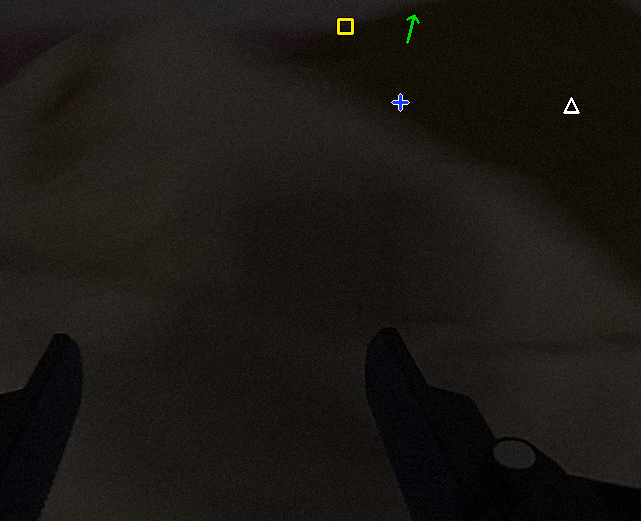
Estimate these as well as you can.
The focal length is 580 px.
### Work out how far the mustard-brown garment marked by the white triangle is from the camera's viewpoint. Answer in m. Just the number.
0.270

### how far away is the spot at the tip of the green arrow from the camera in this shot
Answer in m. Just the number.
0.331

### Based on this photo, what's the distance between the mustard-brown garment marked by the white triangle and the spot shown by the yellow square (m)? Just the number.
0.160

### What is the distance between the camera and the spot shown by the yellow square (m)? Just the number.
0.355

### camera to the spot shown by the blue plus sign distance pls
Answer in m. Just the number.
0.279

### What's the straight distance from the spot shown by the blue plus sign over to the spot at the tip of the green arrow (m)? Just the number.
0.091

